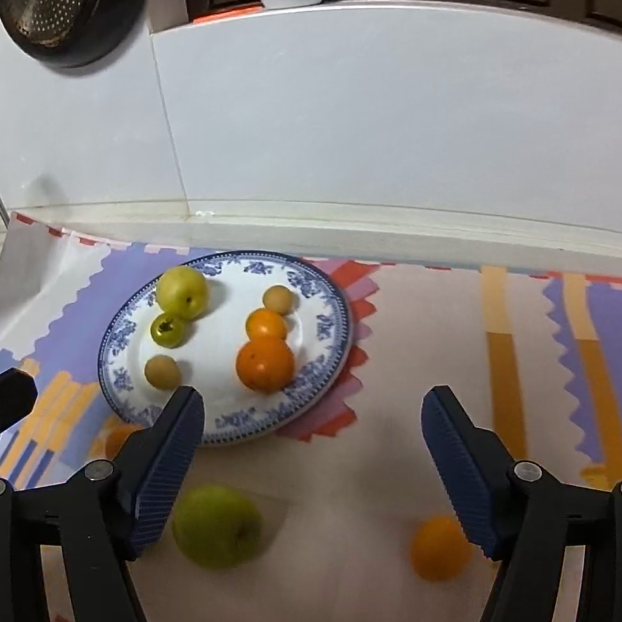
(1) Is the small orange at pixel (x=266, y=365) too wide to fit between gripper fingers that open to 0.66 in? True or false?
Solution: True.
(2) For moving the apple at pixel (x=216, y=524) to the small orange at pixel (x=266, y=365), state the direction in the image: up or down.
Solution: Up.
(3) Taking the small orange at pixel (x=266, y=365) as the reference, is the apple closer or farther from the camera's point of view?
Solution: Closer.
